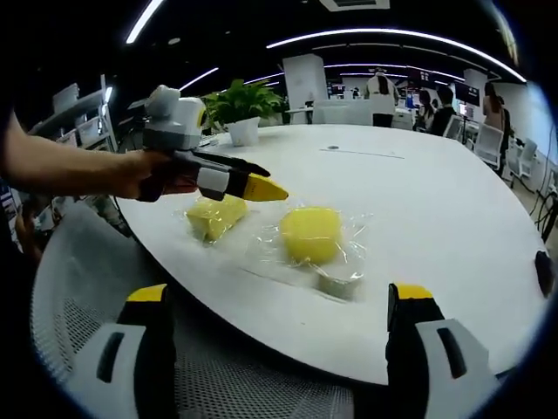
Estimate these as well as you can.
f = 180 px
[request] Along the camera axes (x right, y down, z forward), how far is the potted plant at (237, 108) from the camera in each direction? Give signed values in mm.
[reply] (-185, -431, 704)
